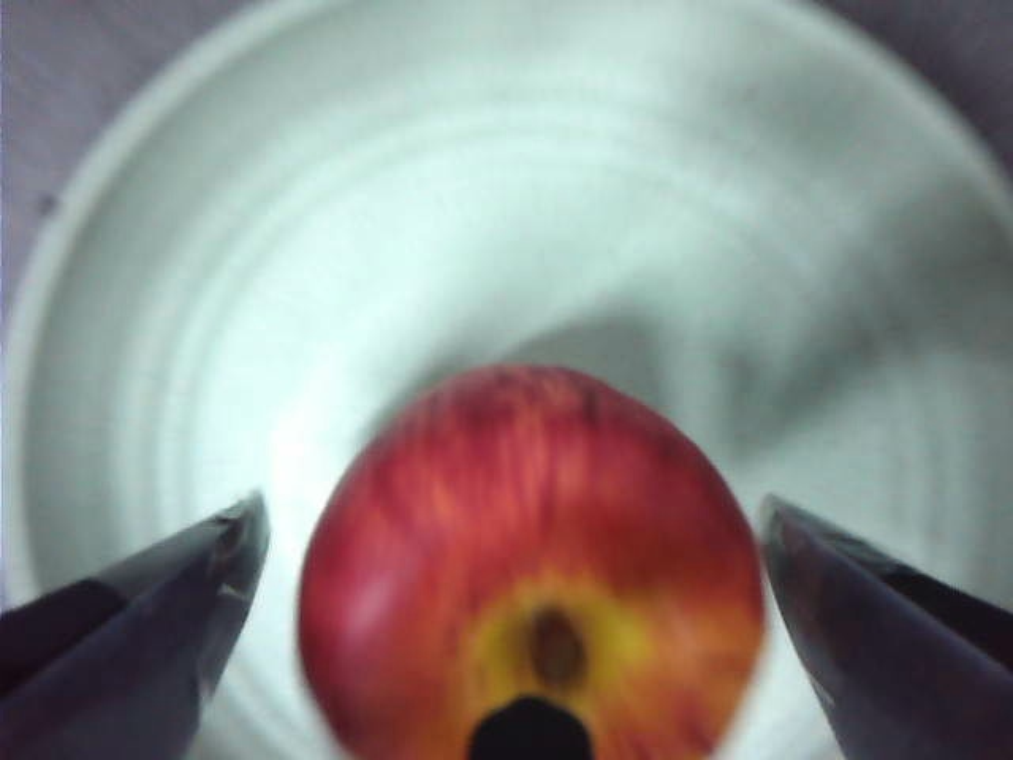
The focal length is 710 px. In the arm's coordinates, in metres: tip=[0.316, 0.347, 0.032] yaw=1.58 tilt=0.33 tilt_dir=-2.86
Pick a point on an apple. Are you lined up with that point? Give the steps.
Apple: pixel (531, 561)
Where the gripper would land: (518, 515)
Error right in the picture ≈ 0.005 m
Error up in the picture ≈ 0.007 m (as if seen from straight overhead; perspective puts the point's pixel below the landing spot)
Picture right, in the arm's axes = (cos(yaw), sin(yaw)) = (cos(1.58), sin(1.58)) = (-0.009, 1.000)
Picture up, in the arm's axes = (-sin(yaw), cos(yaw)) = (-1.000, -0.009)
Move = error right × picture right + error up × picture up = 0.005 × (-0.009, 1.000) + 0.007 × (-1.000, -0.009) = (-0.007, 0.005) m
Target = tip + move = (0.316, 0.347) + (-0.007, 0.005) = (0.309, 0.352) m
Distance to move = √((-0.007)² + 0.005²) = 0.009 m
Lined up (within 0.02 m)? 0.009 < 0.02, so yes
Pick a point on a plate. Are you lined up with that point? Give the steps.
Plate: pixel (477, 208)
Where the gripper would land: (518, 515)
Error right in the picture ≈ -0.010 m
Error up in the picture ≈ 0.059 m
Picture right, in the arm's axes = (cos(yaw), sin(yaw)) = (cos(1.58), sin(1.58)) = (-0.009, 1.000)
Picture up, in the arm's axes = (-sin(yaw), cos(yaw)) = (-1.000, -0.009)
Move = error right × picture right + error up × picture up = -0.010 × (-0.009, 1.000) + 0.059 × (-1.000, -0.009) = (-0.059, -0.011) m
Target = tip + move = (0.316, 0.347) + (-0.059, -0.011) = (0.257, 0.336) m
Distance to move = √((-0.059)² + (-0.011)²) = 0.060 m
Lined up (within 0.02 m)? 0.060 ≥ 0.02, so no
